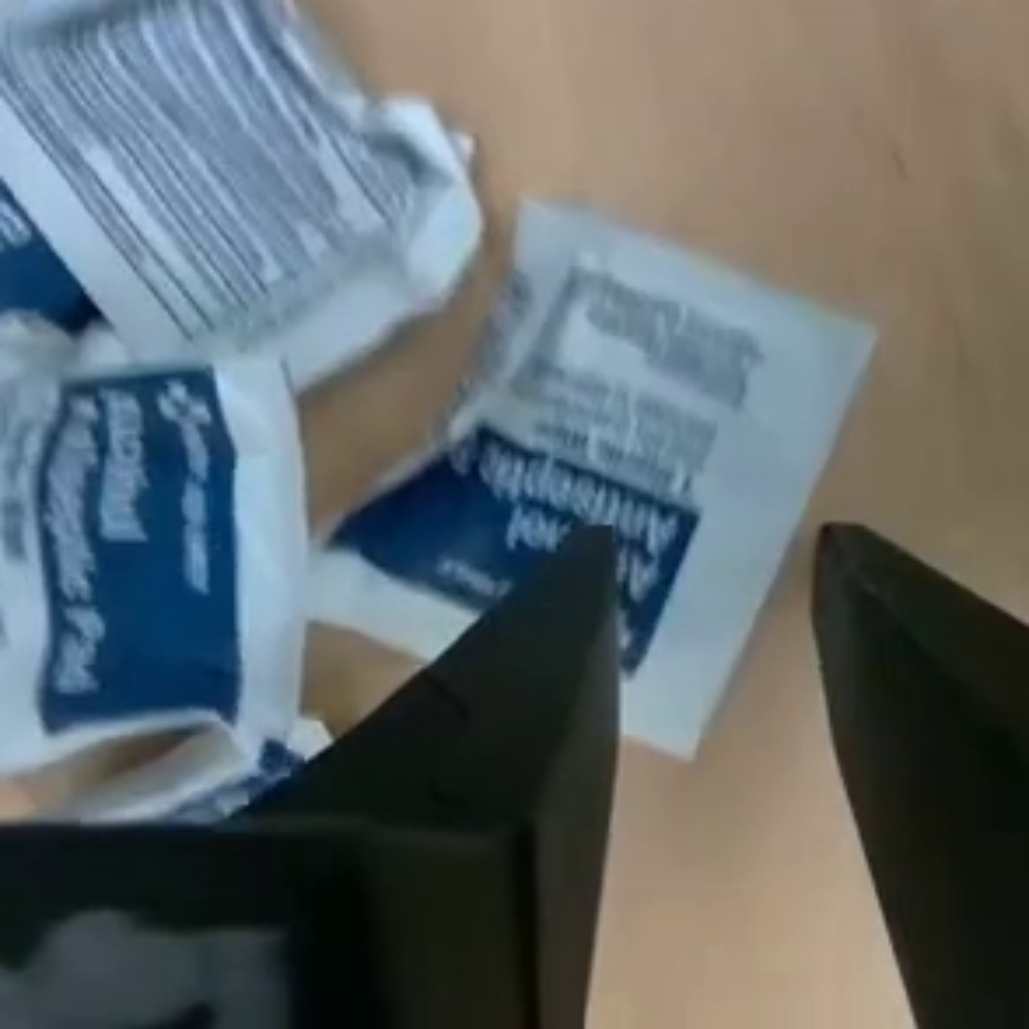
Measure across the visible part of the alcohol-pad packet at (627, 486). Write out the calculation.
Physical size ≈ 3.6 cm
Opposite edges: (455, 413), (780, 551)
Apparent size = √((780 − 455)² + (551 − 413)²) = 353 px
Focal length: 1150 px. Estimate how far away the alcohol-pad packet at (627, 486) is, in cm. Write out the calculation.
Depth = focal length × physical size ÷ apparent size = 1150 × 3.6 ÷ 353 = 11.7 cm
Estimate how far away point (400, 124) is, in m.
0.108
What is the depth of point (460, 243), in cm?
11.1
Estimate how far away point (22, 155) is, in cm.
11.0
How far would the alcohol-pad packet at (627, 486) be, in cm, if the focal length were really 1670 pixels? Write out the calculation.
Depth = focal length × physical size ÷ apparent size = 1670 × 3.6 ÷ 353 = 17.0 cm
